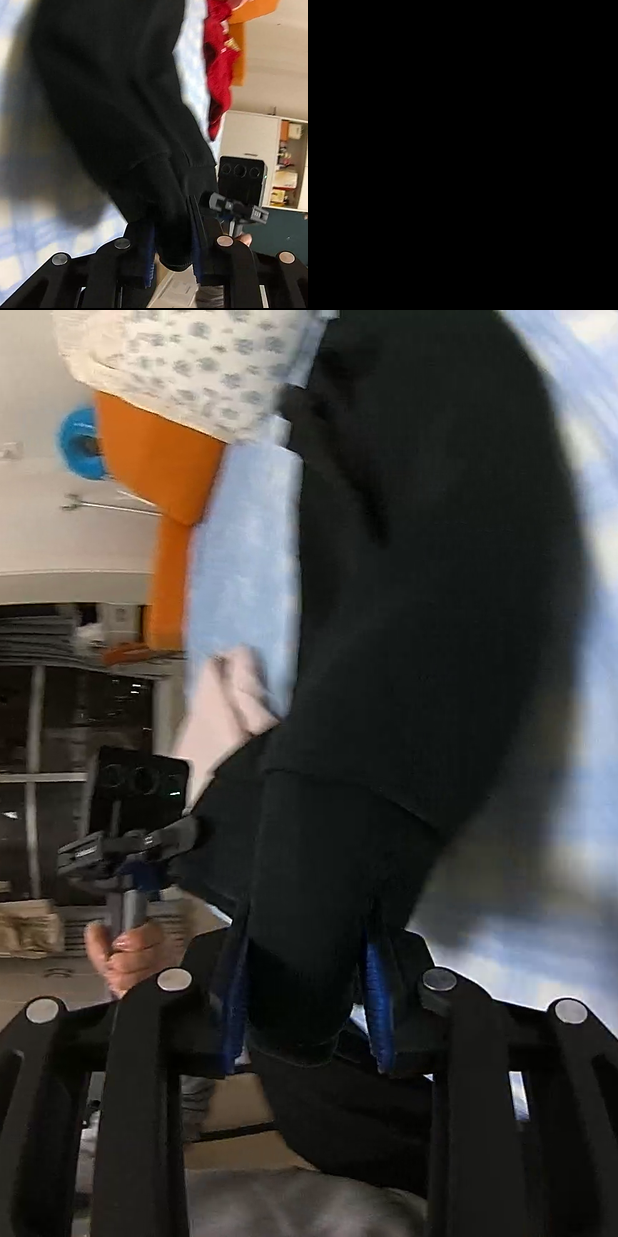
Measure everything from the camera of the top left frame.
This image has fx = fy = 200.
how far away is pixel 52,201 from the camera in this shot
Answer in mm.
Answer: It's roughly 195 mm from the lens.
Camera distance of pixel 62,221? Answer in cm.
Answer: I'd estimate 20.8 cm.
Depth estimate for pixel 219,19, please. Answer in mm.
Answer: Roughly 817 mm from the viewpoint.
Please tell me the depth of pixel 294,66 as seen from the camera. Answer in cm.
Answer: Around 184.4 cm.
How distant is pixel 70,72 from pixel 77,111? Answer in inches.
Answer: Straight line: 1.2 in.
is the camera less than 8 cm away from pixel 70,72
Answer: no
